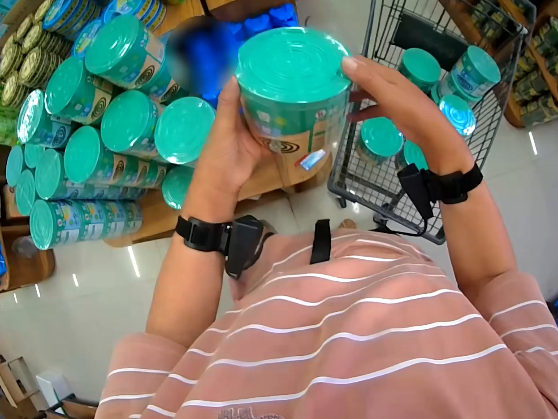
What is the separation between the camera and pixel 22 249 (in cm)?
142.3

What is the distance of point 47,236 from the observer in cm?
52.3

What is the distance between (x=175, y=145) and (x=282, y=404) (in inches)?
18.96

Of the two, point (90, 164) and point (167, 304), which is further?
point (90, 164)

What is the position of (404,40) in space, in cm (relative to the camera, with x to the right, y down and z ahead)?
(43.2, -57.2, 73.3)

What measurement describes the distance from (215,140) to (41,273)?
7.207 ft

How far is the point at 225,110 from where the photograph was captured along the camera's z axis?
0.28 metres

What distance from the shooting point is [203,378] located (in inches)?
6.85

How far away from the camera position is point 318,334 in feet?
0.68

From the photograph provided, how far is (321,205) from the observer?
1312 mm

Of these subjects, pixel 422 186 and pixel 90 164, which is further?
pixel 90 164

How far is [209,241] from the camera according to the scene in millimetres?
318

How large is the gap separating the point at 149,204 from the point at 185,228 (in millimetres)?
718

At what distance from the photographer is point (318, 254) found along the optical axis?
1.162 feet

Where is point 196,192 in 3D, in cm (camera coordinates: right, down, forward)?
(-9.5, -2.0, 30.7)

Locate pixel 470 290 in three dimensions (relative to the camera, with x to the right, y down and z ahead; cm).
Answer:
(26.5, 10.5, 29.9)

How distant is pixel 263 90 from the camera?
26.3cm

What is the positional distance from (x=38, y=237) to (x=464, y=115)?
1.28m

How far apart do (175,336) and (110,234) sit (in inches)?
25.29

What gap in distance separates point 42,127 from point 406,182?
0.70m
